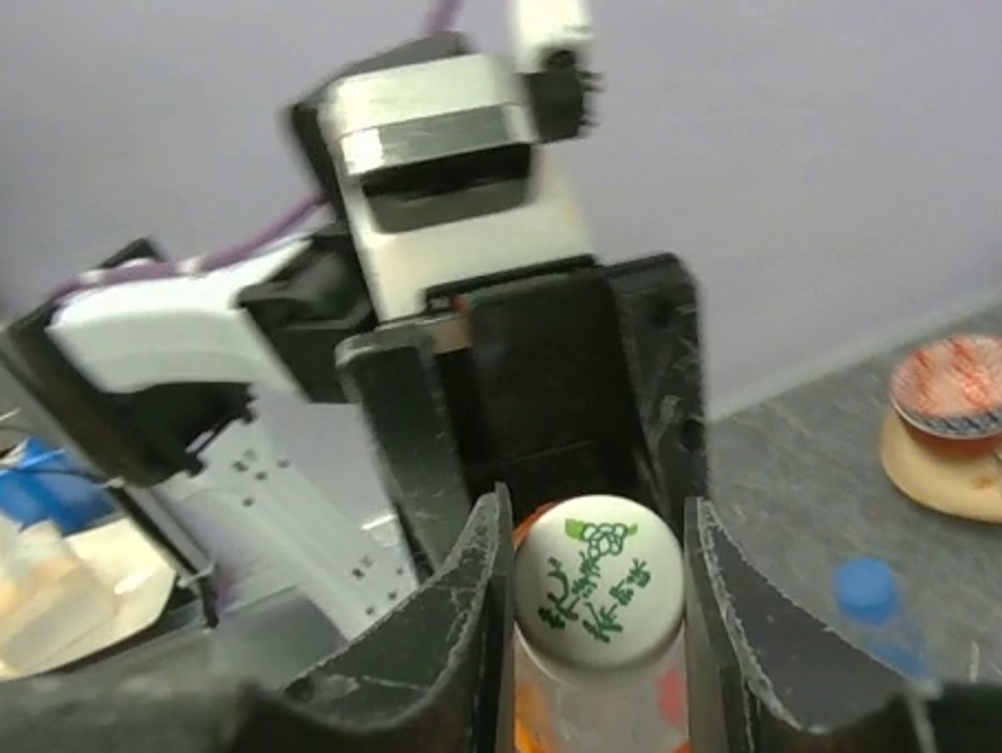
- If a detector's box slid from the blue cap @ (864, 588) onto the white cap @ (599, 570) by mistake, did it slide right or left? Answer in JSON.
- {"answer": "left"}
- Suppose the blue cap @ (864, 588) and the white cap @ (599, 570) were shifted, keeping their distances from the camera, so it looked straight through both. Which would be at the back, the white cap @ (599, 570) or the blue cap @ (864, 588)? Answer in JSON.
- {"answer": "the blue cap"}
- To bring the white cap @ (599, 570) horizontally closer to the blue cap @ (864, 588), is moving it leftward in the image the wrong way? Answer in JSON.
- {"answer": "yes"}
